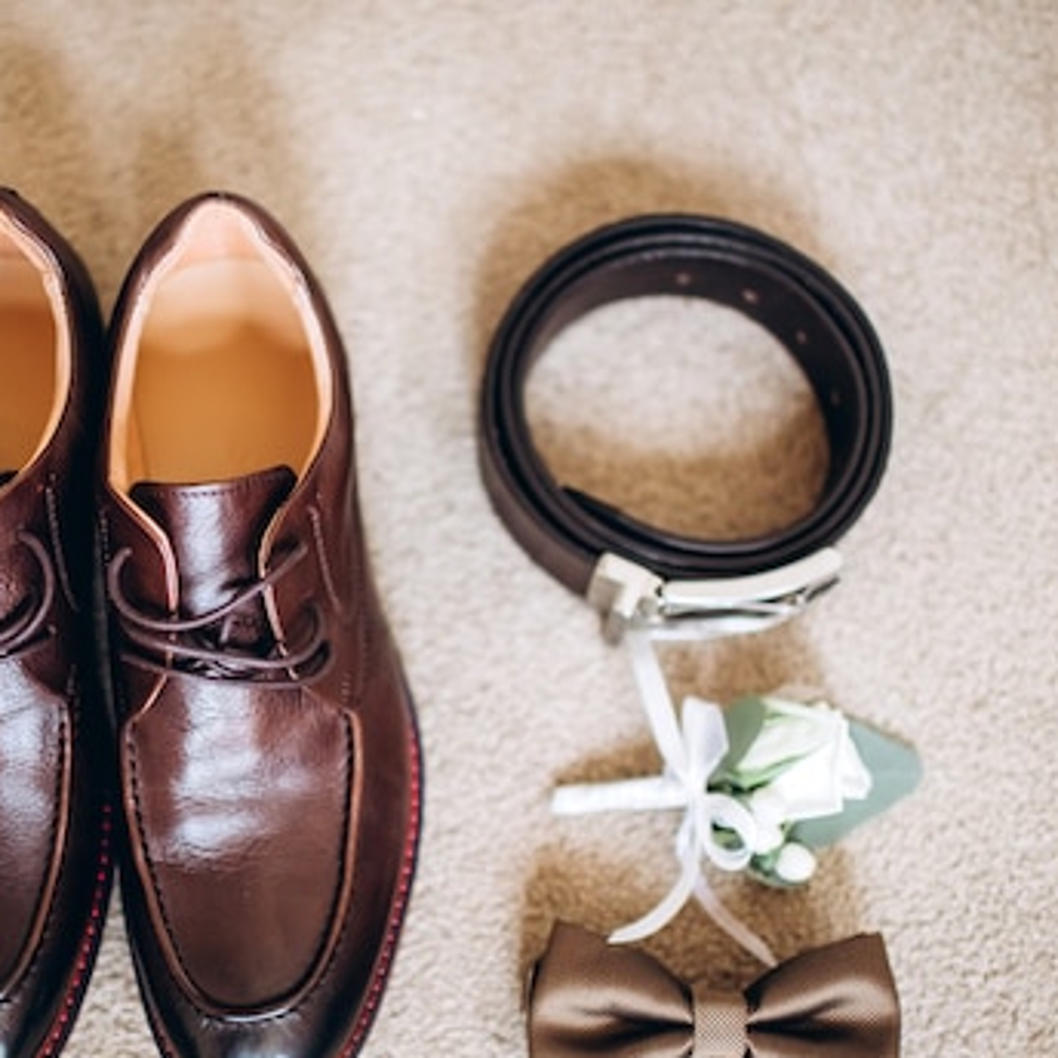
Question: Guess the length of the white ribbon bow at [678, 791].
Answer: 5 in

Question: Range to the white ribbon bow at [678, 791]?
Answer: 22 in

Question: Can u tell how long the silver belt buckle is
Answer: 3 in

